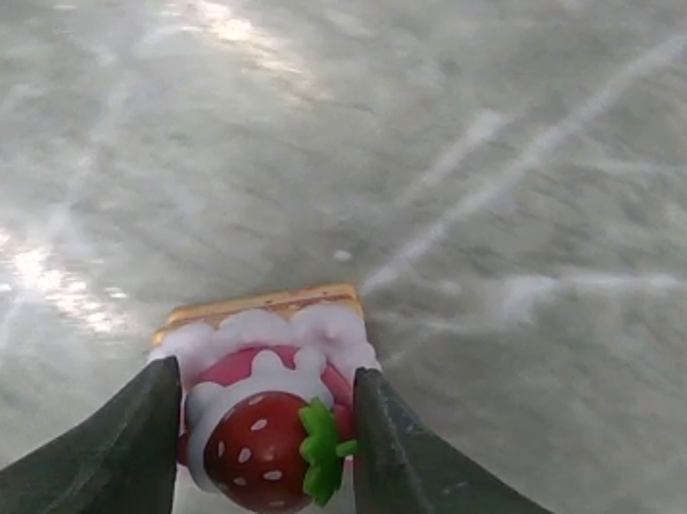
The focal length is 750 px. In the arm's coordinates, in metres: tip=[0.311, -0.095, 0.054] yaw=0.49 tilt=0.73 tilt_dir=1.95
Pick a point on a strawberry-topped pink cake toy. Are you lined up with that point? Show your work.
Strawberry-topped pink cake toy: at (271, 363)
Spot straight below the gripper: (270, 381)
Gap right in the picture ≈ 0.001 m
Gap up in the picture ≈ 0.003 m
Picture right, in the arm's axes = (cos(yaw), sin(yaw)) = (cos(0.49), sin(0.49)) = (0.882, 0.471)
Picture up, in the arm's axes = (-sin(yaw), cos(yaw)) = (-0.471, 0.882)
Move = gap right × picture right + gap up × picture up = 0.001 × (0.882, 0.471) + 0.003 × (-0.471, 0.882) = (-0.001, 0.003) m
New position = tip + move = (0.311, -0.095) + (-0.001, 0.003) = (0.310, -0.092) m
Length of the move = √((-0.001)² + 0.003²) = 0.003 m
Lined up (within 0.02 m)? 0.003 < 0.02, so yes
